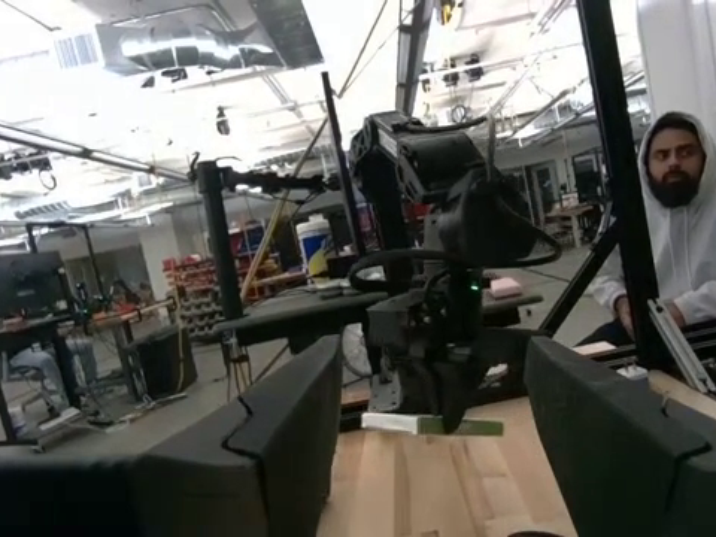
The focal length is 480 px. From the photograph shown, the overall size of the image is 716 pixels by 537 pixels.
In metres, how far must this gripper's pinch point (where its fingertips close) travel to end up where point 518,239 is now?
0.28

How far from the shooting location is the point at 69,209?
4.11m

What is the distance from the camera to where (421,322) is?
0.42m

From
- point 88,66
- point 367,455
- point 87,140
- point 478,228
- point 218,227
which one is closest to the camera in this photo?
point 478,228

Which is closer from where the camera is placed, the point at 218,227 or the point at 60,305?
the point at 218,227

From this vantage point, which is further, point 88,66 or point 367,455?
point 88,66

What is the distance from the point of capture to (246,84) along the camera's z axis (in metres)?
3.90

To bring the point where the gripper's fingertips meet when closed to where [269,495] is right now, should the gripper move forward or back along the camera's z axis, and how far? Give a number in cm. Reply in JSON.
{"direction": "back", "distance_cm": 4.8}

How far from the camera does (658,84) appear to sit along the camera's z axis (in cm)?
265.3

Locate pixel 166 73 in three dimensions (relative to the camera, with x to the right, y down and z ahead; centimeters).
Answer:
(-119.2, -121.8, 310.5)

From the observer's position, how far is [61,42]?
2916mm

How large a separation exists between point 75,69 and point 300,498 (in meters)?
3.61

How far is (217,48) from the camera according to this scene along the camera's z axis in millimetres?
3046

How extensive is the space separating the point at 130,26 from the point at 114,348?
7.207 ft

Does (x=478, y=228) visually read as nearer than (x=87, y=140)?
Yes

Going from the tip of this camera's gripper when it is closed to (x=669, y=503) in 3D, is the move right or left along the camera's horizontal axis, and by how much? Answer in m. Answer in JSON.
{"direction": "right", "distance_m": 0.021}

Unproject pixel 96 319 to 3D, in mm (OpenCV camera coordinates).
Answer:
(-1845, 365, 3532)

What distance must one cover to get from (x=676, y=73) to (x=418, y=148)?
2989 mm

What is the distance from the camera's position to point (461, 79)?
422.5cm

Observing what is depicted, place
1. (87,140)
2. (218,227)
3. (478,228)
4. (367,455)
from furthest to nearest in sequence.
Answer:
(87,140), (218,227), (367,455), (478,228)

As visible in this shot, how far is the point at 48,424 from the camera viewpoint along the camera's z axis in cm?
332.7

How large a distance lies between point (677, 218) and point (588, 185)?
143.06 inches

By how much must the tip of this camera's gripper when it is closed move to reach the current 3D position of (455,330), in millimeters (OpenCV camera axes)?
(68, 34, 307)

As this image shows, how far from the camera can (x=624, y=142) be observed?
0.66m

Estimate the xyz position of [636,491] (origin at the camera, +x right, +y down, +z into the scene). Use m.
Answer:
(0.038, 0.031, 0.063)

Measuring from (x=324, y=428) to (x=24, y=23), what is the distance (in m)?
3.58
